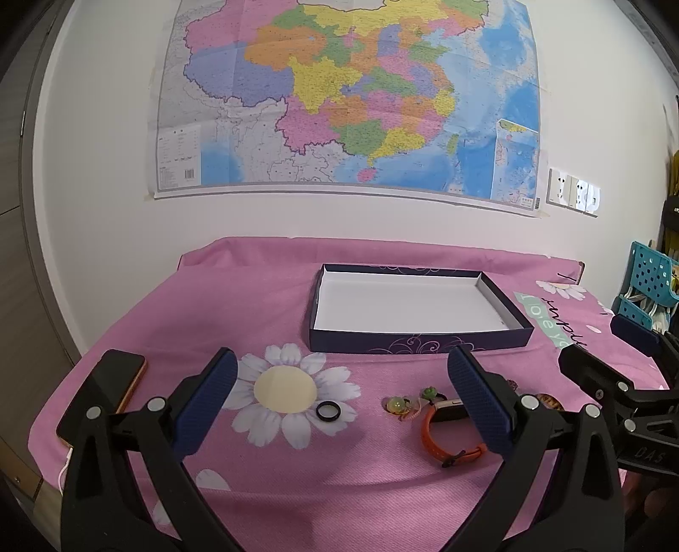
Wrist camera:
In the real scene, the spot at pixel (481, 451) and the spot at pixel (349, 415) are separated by 12.3 cm, point to point.
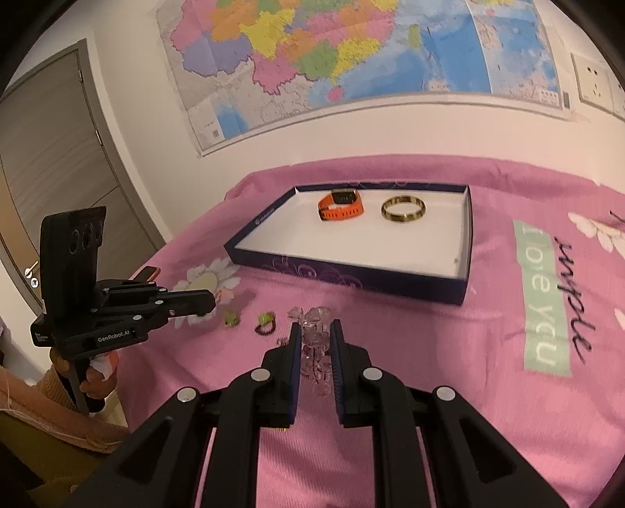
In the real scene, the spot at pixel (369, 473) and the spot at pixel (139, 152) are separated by 140.2 cm, point to point.
